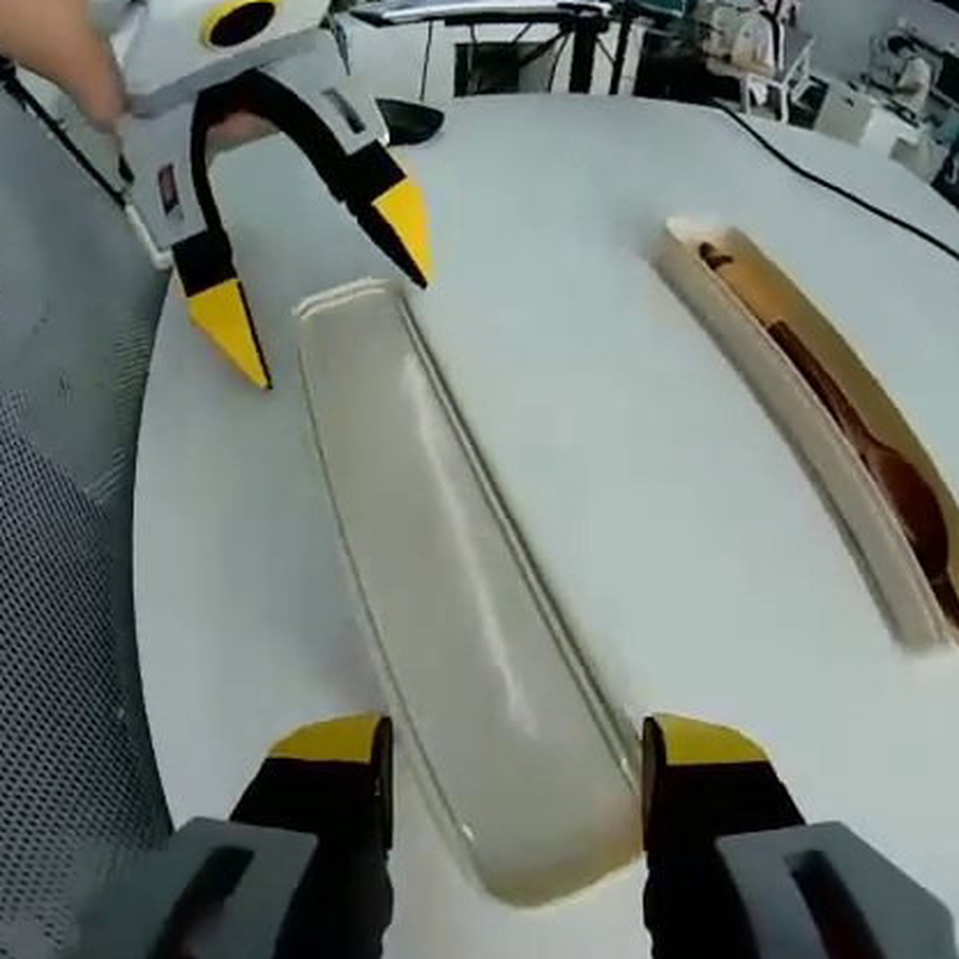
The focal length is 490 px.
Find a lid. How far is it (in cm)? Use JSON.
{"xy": [459, 589], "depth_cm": 14.5}
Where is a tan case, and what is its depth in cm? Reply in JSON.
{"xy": [828, 416], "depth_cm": 15.3}
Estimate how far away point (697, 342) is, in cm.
20.1
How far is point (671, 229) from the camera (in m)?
0.212
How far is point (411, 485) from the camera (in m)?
0.161
